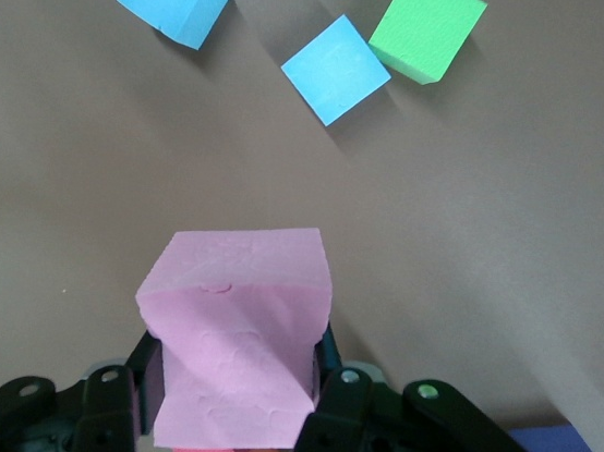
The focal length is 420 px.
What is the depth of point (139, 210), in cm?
44.1
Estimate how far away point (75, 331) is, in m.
0.488
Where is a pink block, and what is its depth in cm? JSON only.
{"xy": [236, 343], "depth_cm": 13.3}
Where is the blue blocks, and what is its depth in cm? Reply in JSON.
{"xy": [171, 3], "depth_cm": 33.2}
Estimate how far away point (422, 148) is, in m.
0.381
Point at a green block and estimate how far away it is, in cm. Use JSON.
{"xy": [426, 22], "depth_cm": 30.2}
